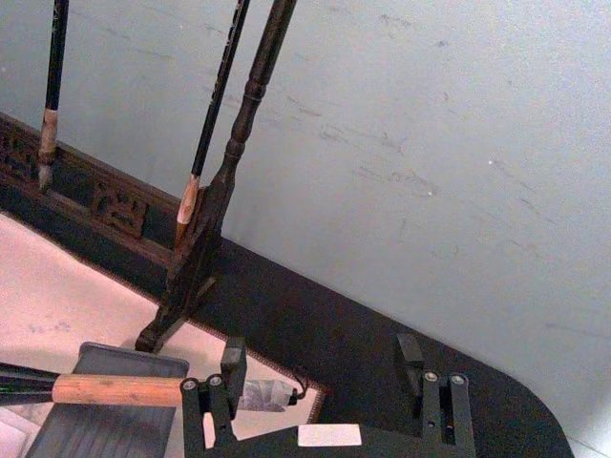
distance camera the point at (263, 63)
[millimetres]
231 mm

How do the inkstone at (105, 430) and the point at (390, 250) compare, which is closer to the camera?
the inkstone at (105, 430)

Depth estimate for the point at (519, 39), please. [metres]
0.332 m

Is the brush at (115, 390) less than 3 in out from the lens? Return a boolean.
false

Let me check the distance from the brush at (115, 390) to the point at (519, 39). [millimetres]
407 mm

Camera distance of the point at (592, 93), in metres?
0.332 m

